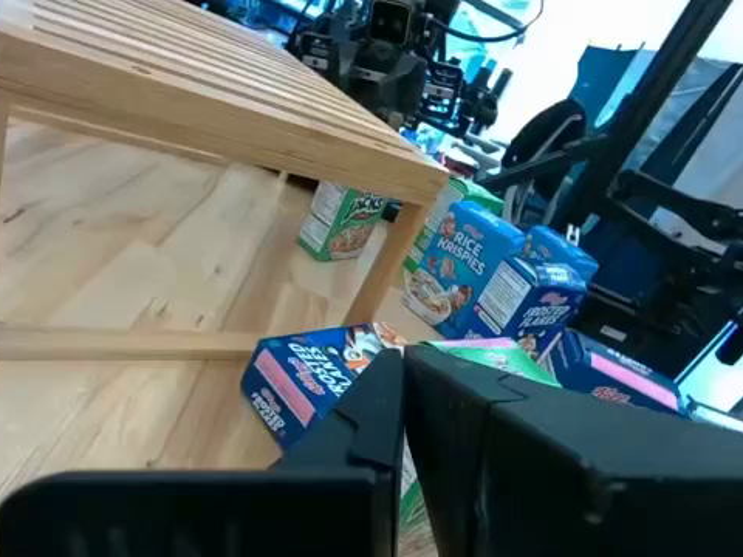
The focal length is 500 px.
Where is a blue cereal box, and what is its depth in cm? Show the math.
Pixel: (479, 239)
Edges: (423, 318), (495, 215)
Apparent size = sqrt((495 - 423)^2 + (318 - 215)^2) = 126 px
Actual size: about 13.6 cm
Depth = focal length * actual size / apparent size = 500 * 13.6 / 126 = 54.0 cm
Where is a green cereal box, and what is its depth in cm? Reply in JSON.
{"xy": [344, 214], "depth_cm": 55.4}
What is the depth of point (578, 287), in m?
0.459
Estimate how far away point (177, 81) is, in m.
0.247
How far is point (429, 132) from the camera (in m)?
0.597
